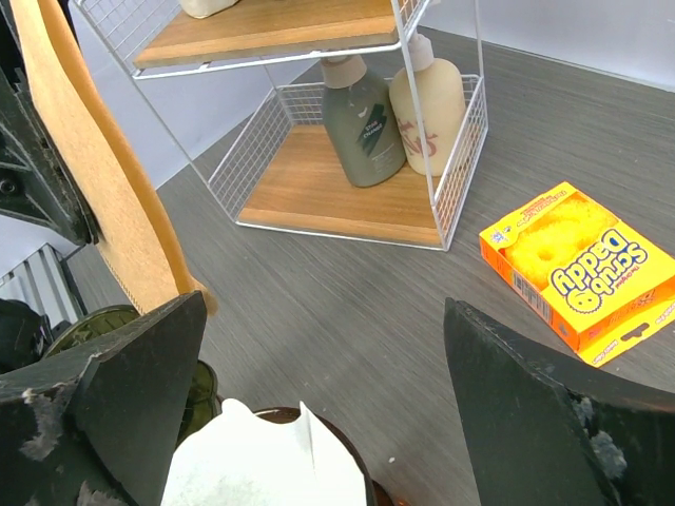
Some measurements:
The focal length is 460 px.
Q1. At what distance from the camera does the grey counter near (556, 116) appear, in meters?
A1. Maybe 0.563 meters.

Q2. Range to the brown coffee filter near (109, 200), in meters?
A2. Approximately 0.152 meters.

Q3. is the camera less than 0.5 meters away from the white filter near (262, 463)
Return a boolean.
A3. true

Q4. What's the spatial distance between the orange sponge box near (583, 263) and the grey counter near (556, 116), in meters?
A4. The distance is about 0.248 meters.

Q5. please estimate depth for point (20, 350)
Give it in meters.
A5. Around 0.477 meters.

